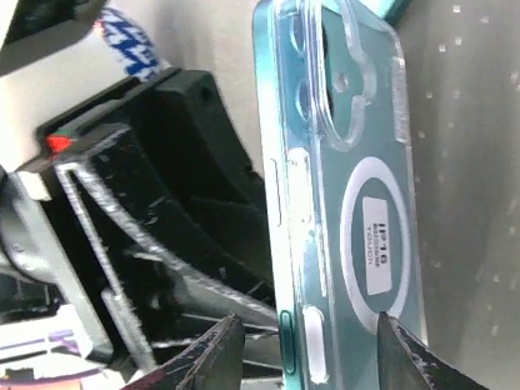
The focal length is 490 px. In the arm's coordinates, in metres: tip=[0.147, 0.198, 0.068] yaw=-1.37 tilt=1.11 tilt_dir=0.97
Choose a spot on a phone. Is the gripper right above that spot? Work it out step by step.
Phone: pixel (341, 268)
Going straight down, the gripper lands at: (420, 302)
Gap right in the picture ≈ 0.011 m (measured in the arm's xy plane; from this camera angle, the point appears left of the landing spot)
Gap up in the picture ≈ 0.020 m
Picture right, in the arm's axes = (cos(yaw), sin(yaw)) = (cos(-1.37), sin(-1.37)) = (0.199, -0.980)
Picture up, in the arm's axes = (-sin(yaw), cos(yaw)) = (0.980, 0.199)
Move = gap right · picture right + gap up · picture up = 0.011 · (0.199, -0.980) + 0.020 · (0.980, 0.199) = (0.022, -0.007) m
New position = tip + move = (0.147, 0.198) + (0.022, -0.007) = (0.169, 0.191) m
Length of the move = √(0.022² + (-0.007)²) = 0.023 m
Lined up (within 0.02 m)? 0.023 ≥ 0.02, so no
